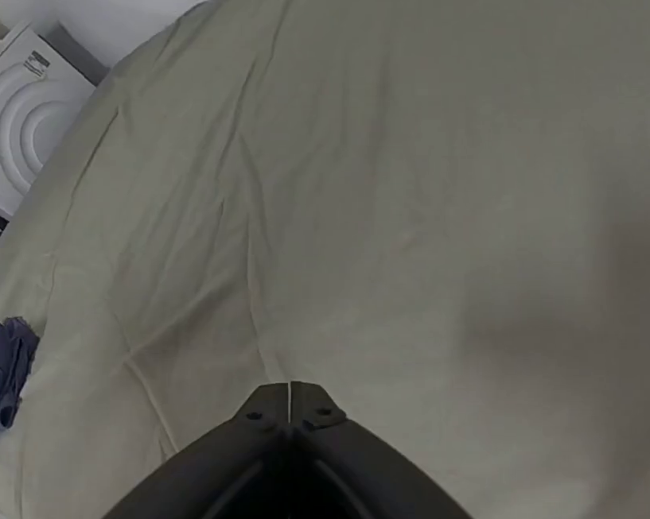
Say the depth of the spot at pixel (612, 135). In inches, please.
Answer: Looks like 8.6 inches.
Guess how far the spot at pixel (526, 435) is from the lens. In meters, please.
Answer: The camera is 0.181 meters from the spot at pixel (526, 435).
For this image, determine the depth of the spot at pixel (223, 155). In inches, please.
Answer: Around 17.9 inches.
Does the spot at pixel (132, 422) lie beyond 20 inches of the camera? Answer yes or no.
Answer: No
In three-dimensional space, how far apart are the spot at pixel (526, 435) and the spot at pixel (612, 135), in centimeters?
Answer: It comes to 16.6 centimeters.
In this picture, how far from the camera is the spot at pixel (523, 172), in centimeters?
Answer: Depth: 24.4 centimeters.
